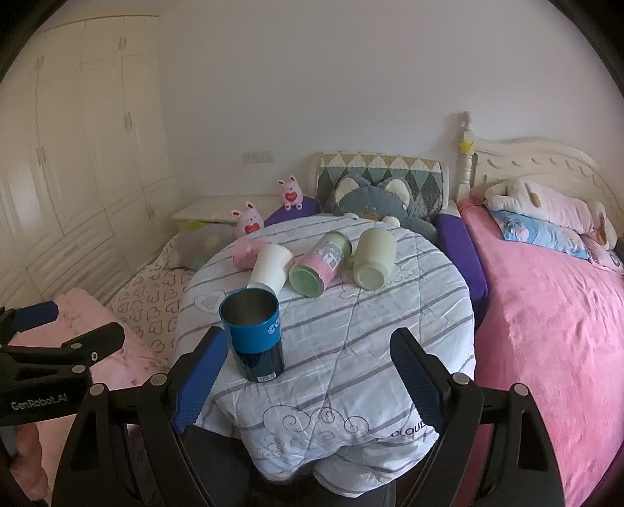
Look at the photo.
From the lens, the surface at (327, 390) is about 0.27 metres away.
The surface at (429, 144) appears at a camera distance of 1.07 metres.
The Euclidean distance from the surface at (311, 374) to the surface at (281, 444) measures 0.11 metres.
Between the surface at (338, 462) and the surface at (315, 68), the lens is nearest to the surface at (338, 462).
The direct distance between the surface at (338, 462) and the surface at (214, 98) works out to 2.00 metres.
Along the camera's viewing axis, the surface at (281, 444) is 0.26 metres out.
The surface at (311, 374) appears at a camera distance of 0.29 metres.
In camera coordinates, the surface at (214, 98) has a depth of 1.34 metres.
